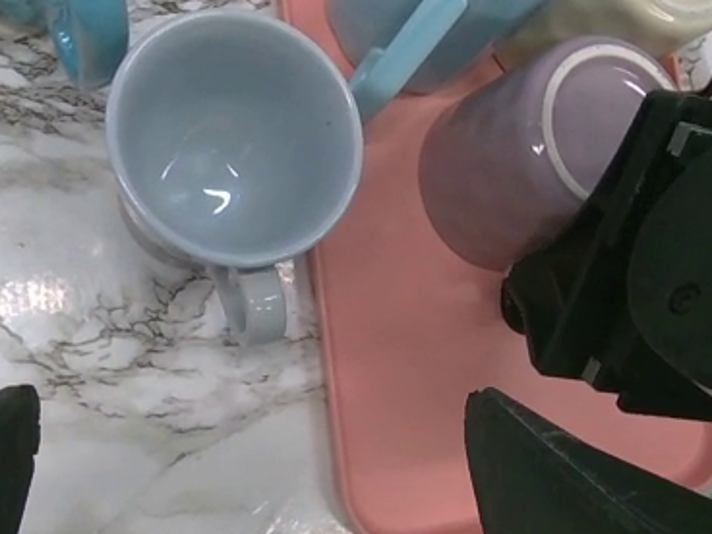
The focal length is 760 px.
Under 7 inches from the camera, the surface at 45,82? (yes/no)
No
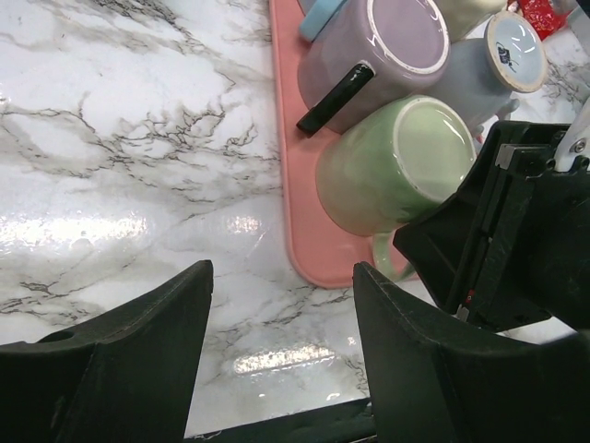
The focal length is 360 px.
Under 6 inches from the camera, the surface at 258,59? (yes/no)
No
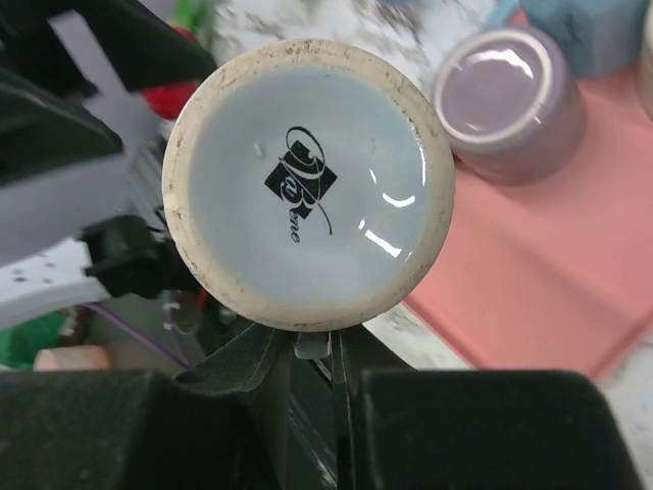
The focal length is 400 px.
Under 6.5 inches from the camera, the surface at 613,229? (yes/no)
No
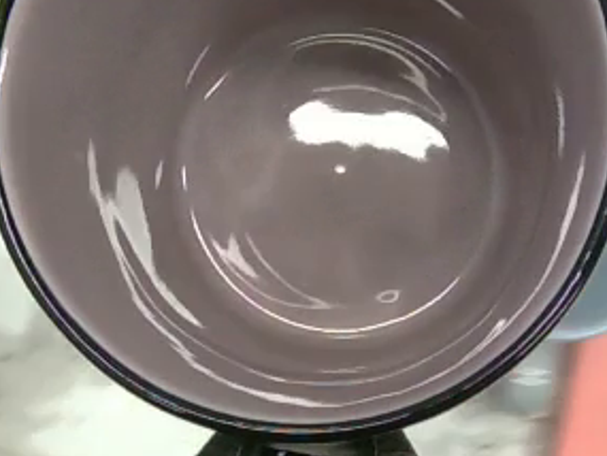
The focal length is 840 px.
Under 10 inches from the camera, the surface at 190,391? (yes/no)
Yes
